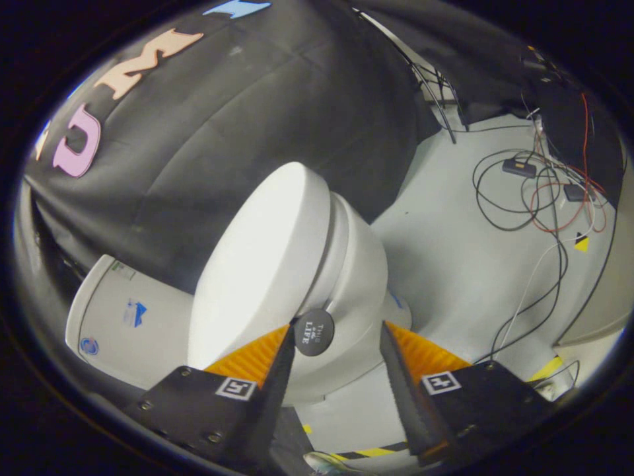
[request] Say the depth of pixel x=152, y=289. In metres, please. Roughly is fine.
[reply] Close to 0.45 m.
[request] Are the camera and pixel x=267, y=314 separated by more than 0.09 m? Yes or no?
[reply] Yes
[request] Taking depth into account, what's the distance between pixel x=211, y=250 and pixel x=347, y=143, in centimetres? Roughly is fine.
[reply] Roughly 63 cm.
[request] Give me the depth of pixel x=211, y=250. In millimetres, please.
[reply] The depth is 710 mm.
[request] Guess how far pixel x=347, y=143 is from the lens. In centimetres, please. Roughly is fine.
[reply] I'd say 65 cm.
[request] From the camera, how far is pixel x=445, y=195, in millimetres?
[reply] Pixel x=445, y=195 sits about 599 mm away.
